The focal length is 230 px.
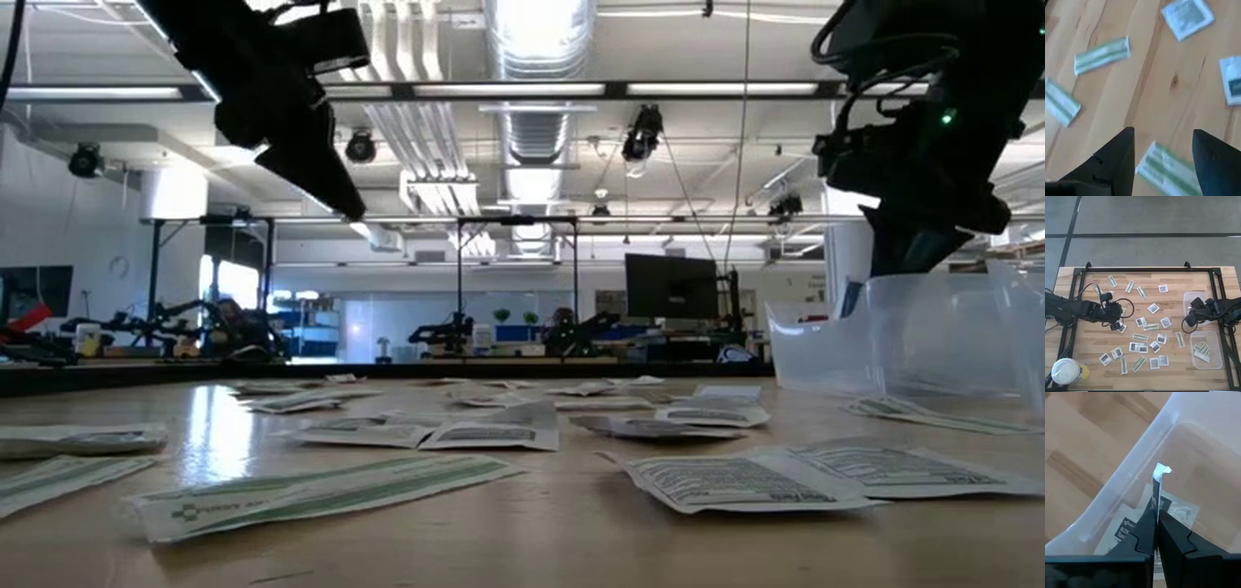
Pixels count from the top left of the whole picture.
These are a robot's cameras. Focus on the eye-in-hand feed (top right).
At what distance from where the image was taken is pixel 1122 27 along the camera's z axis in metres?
0.328

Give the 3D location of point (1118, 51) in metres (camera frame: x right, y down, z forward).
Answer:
(-0.033, -0.064, 0.314)

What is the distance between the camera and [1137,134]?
26.5cm

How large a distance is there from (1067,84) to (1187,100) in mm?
177

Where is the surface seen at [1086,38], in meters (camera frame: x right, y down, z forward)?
(-0.086, -0.090, 0.346)

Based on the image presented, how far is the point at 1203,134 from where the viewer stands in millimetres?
100

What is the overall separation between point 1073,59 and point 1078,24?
0.065 m

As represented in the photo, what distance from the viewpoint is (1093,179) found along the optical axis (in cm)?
6.1

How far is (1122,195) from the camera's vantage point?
3.05 inches

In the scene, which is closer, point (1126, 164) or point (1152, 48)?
point (1126, 164)

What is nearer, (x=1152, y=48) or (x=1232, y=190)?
(x=1232, y=190)

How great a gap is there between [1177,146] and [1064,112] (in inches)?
6.39

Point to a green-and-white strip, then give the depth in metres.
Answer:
(1168, 176), 0.236 metres

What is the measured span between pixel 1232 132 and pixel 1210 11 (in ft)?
0.509

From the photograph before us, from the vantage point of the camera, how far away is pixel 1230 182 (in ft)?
0.225

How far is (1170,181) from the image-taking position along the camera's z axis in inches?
9.21

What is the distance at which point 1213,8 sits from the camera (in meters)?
0.285

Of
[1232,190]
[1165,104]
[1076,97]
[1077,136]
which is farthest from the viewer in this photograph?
[1076,97]
